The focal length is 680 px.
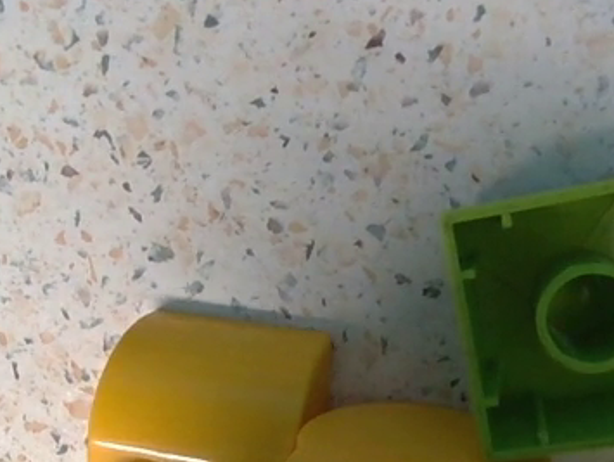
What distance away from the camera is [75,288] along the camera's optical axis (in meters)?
0.121

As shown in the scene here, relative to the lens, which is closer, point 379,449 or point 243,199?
point 379,449

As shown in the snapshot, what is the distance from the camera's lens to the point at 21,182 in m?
0.123

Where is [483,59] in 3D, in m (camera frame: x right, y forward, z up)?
(0.026, 0.099, 0.025)

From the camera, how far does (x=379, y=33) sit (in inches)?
4.06

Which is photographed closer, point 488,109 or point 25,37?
point 488,109

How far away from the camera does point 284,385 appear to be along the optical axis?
0.097 metres

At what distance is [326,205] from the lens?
0.352ft

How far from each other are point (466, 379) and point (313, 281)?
2.9 cm

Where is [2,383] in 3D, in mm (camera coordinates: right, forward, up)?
(-55, 127, -28)

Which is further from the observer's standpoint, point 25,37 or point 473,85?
point 25,37

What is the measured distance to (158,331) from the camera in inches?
4.26

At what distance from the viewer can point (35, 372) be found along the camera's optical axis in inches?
4.92

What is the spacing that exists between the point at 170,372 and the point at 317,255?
0.029m

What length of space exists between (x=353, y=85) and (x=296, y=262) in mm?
28

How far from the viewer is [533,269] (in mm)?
90

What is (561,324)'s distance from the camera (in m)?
0.088

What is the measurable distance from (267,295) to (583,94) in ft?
0.187

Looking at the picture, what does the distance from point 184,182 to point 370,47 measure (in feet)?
0.120

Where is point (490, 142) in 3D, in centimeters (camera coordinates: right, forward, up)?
(2.7, 9.9, 1.3)
